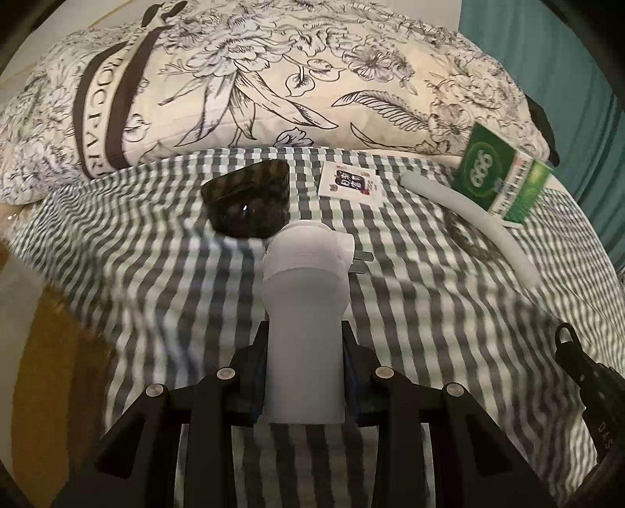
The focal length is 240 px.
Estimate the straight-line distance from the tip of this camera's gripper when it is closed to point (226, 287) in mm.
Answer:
66

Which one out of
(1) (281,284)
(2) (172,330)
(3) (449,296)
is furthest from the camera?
(3) (449,296)

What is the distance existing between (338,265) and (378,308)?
6.2cm

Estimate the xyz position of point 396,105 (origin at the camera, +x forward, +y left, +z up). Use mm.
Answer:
(238, -118, 206)

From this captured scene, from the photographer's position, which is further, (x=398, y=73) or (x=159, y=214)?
(x=398, y=73)

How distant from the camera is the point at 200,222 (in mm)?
195

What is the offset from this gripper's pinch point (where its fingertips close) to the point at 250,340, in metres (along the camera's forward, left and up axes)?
(0.009, 0.032, -0.009)

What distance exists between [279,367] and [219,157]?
243 mm

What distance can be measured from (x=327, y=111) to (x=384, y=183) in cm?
10.5

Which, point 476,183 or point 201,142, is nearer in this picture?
point 476,183

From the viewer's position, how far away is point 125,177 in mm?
235

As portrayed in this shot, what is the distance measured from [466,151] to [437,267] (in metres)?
0.154

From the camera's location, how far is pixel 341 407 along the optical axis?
0.079m

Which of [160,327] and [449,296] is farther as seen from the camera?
[449,296]

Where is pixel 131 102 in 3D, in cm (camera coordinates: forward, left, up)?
(19.9, 22.8, 21.8)

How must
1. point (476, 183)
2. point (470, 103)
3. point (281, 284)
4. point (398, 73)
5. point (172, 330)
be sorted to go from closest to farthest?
1. point (281, 284)
2. point (172, 330)
3. point (476, 183)
4. point (398, 73)
5. point (470, 103)

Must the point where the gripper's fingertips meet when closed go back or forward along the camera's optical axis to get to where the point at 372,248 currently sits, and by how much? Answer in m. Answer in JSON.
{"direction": "forward", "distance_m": 0.055}

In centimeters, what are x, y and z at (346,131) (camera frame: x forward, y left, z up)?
(24.9, -5.1, 16.1)

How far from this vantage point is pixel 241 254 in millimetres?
178

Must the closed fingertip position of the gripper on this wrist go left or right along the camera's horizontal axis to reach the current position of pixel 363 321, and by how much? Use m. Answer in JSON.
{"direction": "right", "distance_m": 0.038}

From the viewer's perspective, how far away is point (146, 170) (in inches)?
9.26

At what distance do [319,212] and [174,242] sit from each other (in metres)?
0.130

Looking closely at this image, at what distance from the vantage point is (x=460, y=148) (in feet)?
0.914

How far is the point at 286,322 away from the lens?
93 millimetres

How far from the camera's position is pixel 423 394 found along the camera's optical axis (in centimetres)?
6.6

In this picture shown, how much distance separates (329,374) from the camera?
86 millimetres

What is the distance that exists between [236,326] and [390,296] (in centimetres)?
10.5
